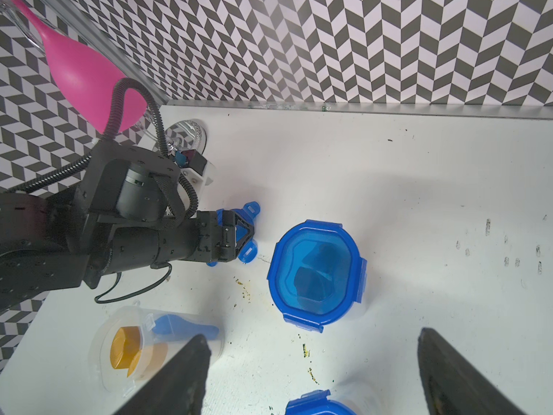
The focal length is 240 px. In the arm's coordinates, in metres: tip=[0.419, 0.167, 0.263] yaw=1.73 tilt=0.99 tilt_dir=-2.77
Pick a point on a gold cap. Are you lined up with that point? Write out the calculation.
Gold cap: pixel (124, 350)
Spot straight below the gripper: (363, 348)
Gap right in the picture ≈ -0.261 m
Gap up in the picture ≈ -0.006 m
Picture right, in the arm's axes = (cos(yaw), sin(yaw)) = (cos(1.73), sin(1.73)) = (-0.159, 0.987)
Picture up, in the arm's axes = (-sin(yaw), cos(yaw)) = (-0.987, -0.159)
Move = gap right × picture right + gap up × picture up = -0.261 × (-0.159, 0.987) + (-0.006) × (-0.987, -0.159) = (0.047, -0.257) m
Target = tip + move = (0.419, 0.167) + (0.047, -0.257) = (0.466, -0.090) m
Distance to move = √(0.047² + (-0.257)²) = 0.261 m
Lined up (within 0.02 m)? 0.261 ≥ 0.02, so no
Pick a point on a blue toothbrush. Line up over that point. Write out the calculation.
Blue toothbrush: pixel (184, 328)
Spot straight below the gripper: (363, 348)
Gap right in the picture ≈ -0.215 m
Gap up in the picture ≈ 0.018 m
Picture right, in the arm's axes = (cos(yaw), sin(yaw)) = (cos(1.73), sin(1.73)) = (-0.159, 0.987)
Picture up, in the arm's axes = (-sin(yaw), cos(yaw)) = (-0.987, -0.159)
Move = gap right × picture right + gap up × picture up = -0.215 × (-0.159, 0.987) + 0.018 × (-0.987, -0.159) = (0.016, -0.215) m
Target = tip + move = (0.419, 0.167) + (0.016, -0.215) = (0.435, -0.048) m
Distance to move = √(0.016² + (-0.215)²) = 0.216 m
Lined up before moving (within 0.02 m)? 0.216 ≥ 0.02, so no
